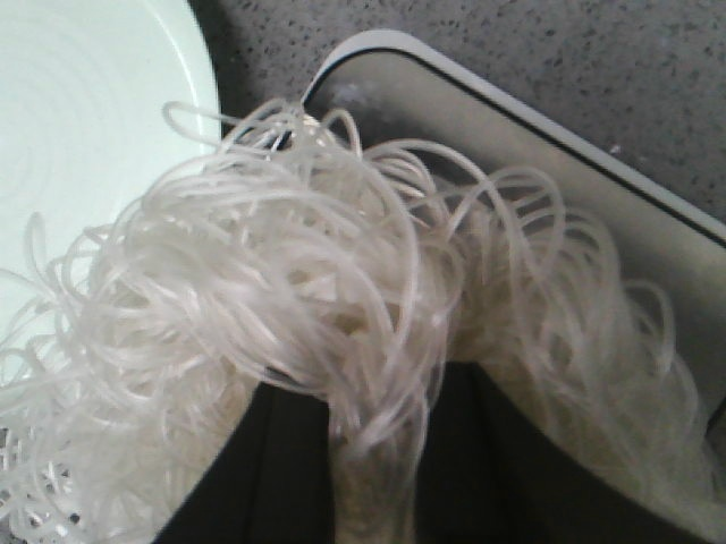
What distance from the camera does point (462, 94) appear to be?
0.153m

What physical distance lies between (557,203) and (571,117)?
39 millimetres

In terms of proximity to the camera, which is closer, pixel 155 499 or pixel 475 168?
pixel 155 499

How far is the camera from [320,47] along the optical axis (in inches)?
7.15

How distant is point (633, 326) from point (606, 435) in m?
0.031

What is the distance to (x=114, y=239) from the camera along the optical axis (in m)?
0.130

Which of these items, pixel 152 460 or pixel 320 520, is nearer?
pixel 320 520

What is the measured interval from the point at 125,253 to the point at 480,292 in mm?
79

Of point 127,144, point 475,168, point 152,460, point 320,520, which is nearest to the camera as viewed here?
point 320,520

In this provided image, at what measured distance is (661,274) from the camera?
0.484ft

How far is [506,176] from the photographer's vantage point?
15.2 centimetres

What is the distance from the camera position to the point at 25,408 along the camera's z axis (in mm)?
152

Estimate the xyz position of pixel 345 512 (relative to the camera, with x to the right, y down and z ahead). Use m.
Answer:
(-0.002, 0.043, 0.096)

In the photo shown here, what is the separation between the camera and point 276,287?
11.1cm

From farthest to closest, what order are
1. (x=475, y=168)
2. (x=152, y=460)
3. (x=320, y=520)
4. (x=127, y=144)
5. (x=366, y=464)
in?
(x=127, y=144) → (x=475, y=168) → (x=152, y=460) → (x=366, y=464) → (x=320, y=520)

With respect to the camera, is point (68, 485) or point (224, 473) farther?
point (68, 485)

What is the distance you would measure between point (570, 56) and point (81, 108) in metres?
0.162

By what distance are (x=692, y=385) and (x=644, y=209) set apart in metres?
0.046

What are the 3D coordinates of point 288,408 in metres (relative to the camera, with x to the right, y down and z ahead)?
(-0.012, 0.025, 0.093)

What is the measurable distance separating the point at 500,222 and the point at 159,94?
12.0cm

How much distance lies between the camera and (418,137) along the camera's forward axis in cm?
15.4

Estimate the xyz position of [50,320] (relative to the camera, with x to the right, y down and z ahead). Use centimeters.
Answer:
(-10.6, 2.1, 19.3)

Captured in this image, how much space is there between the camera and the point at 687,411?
0.459ft
